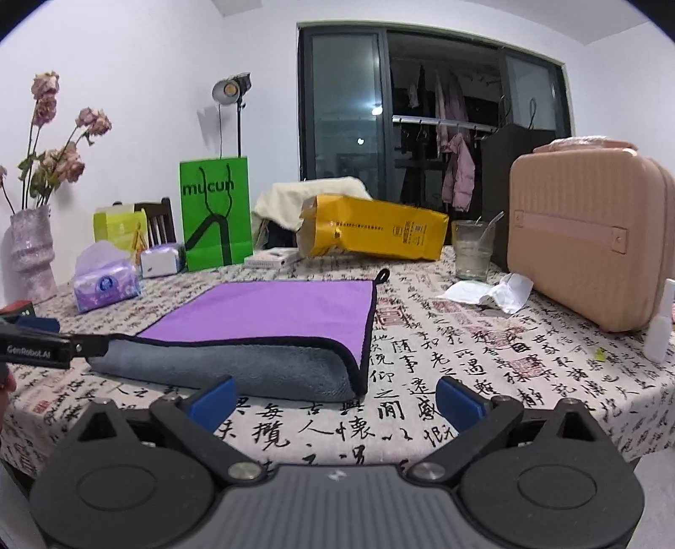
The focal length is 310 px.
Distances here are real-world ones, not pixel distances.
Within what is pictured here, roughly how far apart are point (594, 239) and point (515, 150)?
0.298m

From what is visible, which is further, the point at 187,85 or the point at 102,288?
the point at 187,85

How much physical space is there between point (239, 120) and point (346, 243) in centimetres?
165.6

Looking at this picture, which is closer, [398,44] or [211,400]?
[211,400]

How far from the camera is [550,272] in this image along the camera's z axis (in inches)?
15.70

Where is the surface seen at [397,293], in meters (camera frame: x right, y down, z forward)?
(0.090, -0.017, 0.483)

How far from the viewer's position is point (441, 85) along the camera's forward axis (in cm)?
272.6

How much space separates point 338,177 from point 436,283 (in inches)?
75.23

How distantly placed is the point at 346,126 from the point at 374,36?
0.841 metres

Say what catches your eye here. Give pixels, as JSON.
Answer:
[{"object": "glass", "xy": [473, 256]}]

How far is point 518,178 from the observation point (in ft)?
1.455

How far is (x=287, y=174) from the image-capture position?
200.4 cm

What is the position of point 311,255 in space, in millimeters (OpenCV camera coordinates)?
(-58, -102, 649)

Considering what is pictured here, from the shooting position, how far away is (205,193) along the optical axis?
2.172ft

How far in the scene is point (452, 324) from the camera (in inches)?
14.23

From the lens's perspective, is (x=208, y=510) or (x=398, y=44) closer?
(x=208, y=510)

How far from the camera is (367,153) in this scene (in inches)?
84.18

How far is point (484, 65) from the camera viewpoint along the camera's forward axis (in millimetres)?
2203
